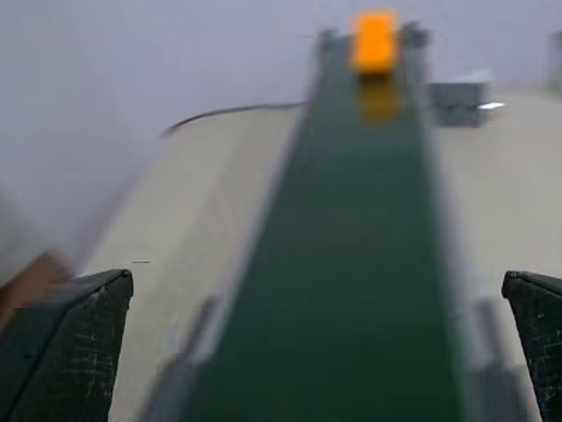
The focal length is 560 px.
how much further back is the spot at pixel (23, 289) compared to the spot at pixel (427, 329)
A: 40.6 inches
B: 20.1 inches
B
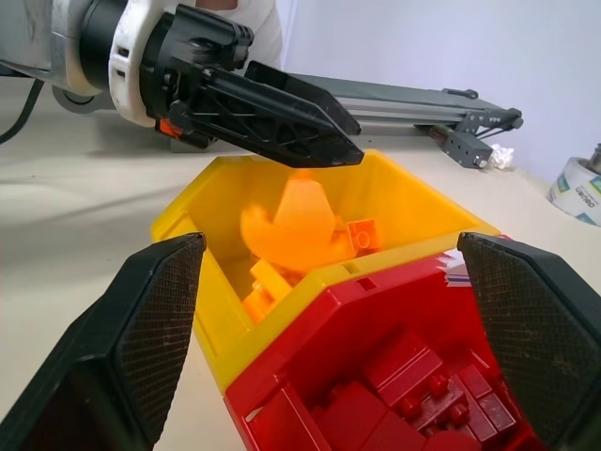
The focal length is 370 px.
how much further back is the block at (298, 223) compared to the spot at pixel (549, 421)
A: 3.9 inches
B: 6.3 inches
B
